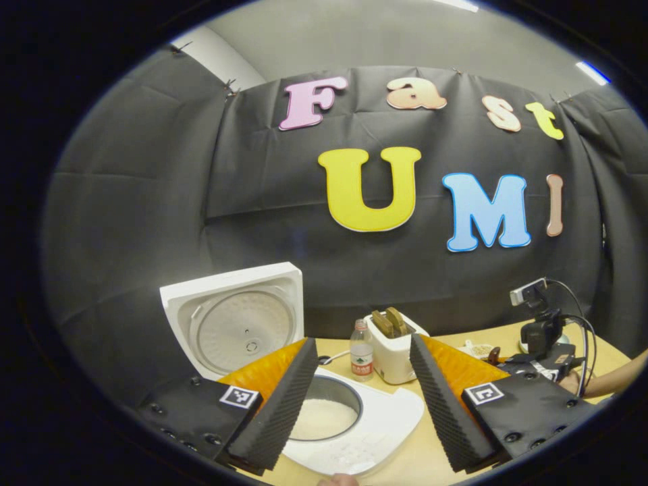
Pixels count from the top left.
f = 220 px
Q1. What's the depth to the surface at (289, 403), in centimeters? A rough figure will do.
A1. Looks like 8 centimeters.

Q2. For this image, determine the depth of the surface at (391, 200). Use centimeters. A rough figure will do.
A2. Depth: 72 centimeters.

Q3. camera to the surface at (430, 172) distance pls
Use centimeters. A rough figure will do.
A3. Close to 67 centimeters.

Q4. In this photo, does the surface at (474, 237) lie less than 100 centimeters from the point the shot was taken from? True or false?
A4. true

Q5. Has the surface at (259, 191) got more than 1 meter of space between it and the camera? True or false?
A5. false

